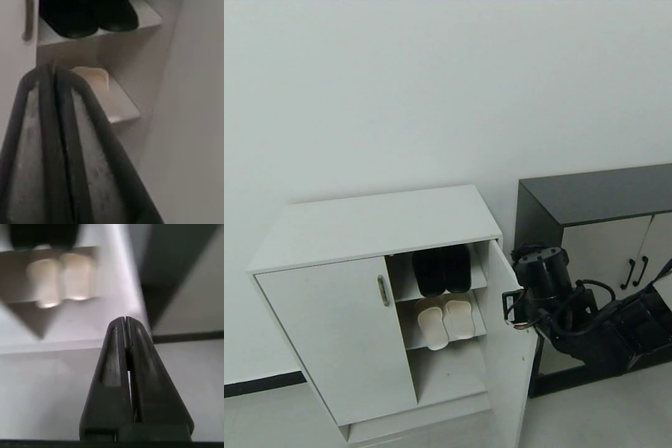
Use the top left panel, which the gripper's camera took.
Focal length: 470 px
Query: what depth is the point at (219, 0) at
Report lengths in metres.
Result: 0.630
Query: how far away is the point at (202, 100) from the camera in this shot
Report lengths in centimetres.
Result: 70.9
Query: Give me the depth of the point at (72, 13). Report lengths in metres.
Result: 0.693
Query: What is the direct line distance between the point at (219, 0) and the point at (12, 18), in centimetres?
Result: 26.7
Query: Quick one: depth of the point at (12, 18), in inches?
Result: 20.6
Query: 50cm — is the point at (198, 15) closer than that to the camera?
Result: no
